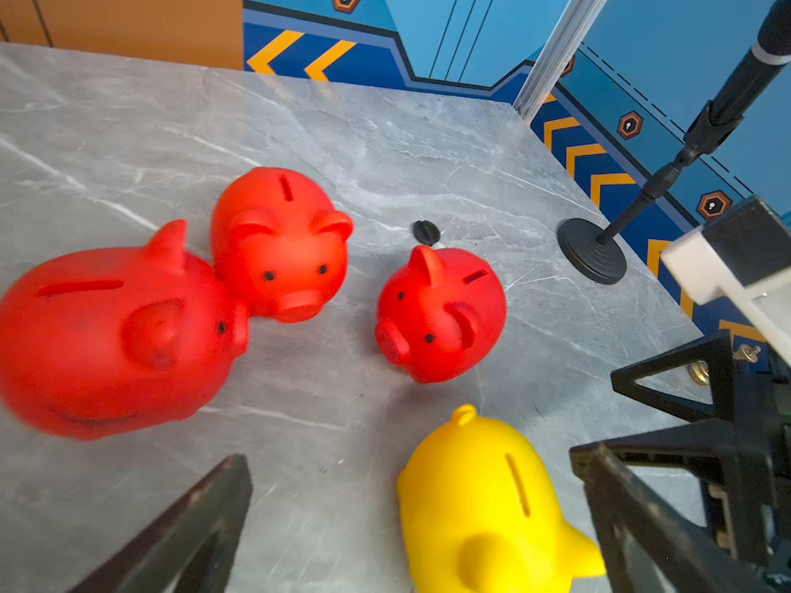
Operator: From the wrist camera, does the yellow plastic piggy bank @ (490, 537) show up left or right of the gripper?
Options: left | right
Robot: right
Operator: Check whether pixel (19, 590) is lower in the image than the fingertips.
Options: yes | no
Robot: yes
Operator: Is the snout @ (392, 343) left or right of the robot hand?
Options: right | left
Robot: left
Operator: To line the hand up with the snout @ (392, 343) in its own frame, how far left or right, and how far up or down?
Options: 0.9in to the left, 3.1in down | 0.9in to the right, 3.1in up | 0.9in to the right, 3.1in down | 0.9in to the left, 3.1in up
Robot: 0.9in to the left, 3.1in down
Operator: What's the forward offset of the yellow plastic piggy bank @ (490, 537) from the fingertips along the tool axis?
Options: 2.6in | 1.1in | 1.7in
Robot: 1.7in
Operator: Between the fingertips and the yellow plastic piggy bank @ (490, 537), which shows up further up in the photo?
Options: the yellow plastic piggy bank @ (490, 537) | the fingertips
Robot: the fingertips
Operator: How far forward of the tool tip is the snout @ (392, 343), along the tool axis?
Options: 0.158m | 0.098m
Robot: 0.158m
